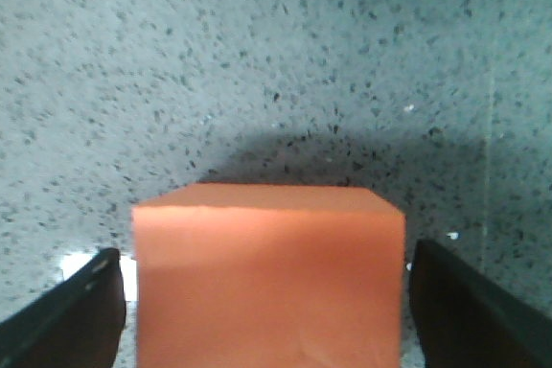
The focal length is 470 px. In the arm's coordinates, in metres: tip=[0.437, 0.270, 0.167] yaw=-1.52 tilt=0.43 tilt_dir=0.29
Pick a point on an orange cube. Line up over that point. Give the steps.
Orange cube: pixel (270, 284)
Going straight down, the gripper lands at: (278, 280)
Error right in the picture: about 0.000 m
Error up in the picture: about 0.003 m
Picture right, in the arm's axes = (cos(yaw), sin(yaw)) = (cos(-1.52), sin(-1.52)) = (0.051, -0.999)
Picture up, in the arm's axes = (-sin(yaw), cos(yaw)) = (0.999, 0.051)
Move = error right * picture right + error up * picture up = 0.000 * (0.051, -0.999) + 0.003 * (0.999, 0.051) = (0.003, 0.000) m
New position = tip + move = (0.437, 0.270) + (0.003, 0.000) = (0.440, 0.270) m
Distance to move = sqrt(0.003^2 + 0.000^2) = 0.003 m
Already lined up (within 0.02 m)? 0.003 < 0.02, so yes
